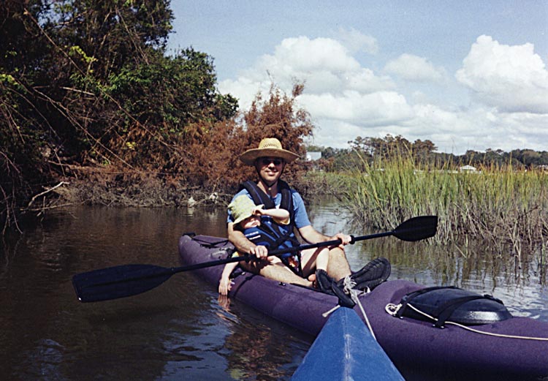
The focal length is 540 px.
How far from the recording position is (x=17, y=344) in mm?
3615

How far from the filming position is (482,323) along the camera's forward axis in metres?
3.10

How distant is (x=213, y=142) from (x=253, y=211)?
37.6 ft

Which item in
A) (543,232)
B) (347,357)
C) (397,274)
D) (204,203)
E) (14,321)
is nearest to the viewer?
(347,357)

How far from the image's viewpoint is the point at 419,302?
3.36m

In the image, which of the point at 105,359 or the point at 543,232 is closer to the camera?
the point at 105,359

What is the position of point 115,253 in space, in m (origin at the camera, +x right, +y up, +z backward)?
(-2.04, -0.81, -6.91)

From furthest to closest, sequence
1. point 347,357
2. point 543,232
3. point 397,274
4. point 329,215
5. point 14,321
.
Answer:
1. point 329,215
2. point 543,232
3. point 397,274
4. point 14,321
5. point 347,357

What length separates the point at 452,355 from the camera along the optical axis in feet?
10.0

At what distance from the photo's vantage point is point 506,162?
7.95 metres

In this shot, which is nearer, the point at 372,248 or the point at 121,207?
the point at 372,248

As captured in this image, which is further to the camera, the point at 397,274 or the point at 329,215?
the point at 329,215

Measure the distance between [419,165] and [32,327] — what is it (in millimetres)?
6114

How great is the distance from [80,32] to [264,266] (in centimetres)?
673

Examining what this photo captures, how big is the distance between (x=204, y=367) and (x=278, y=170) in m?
1.99

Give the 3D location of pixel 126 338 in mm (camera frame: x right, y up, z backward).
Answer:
(-1048, -1056, -3809)

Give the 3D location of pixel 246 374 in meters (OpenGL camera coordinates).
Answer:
(-0.17, -1.10, -3.22)

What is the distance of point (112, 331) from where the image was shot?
13.0 ft

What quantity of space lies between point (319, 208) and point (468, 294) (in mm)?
11856

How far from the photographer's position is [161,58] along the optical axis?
12.6 m

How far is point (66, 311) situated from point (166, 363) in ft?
4.70

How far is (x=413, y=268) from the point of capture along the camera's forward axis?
6.46 meters

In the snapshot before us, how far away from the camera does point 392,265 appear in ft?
21.8
